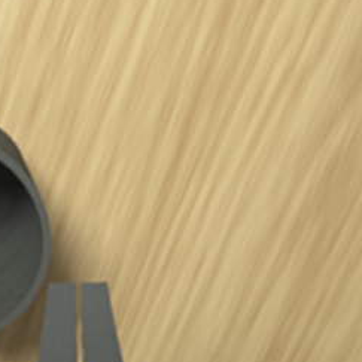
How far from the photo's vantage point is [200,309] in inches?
13.96

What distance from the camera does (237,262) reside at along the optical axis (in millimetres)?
351

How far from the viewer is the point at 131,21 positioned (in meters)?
0.30

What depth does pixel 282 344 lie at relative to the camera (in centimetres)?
37.1

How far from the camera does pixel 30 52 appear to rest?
0.970 ft
